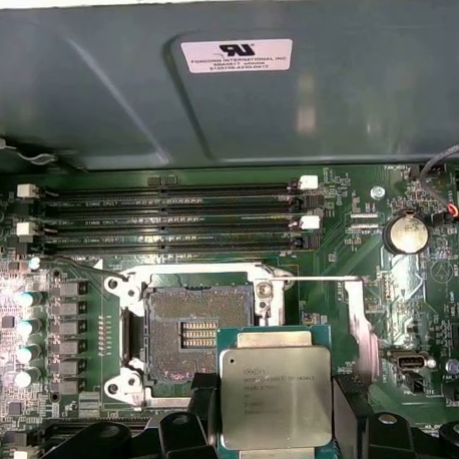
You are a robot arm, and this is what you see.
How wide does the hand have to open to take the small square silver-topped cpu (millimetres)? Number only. 39
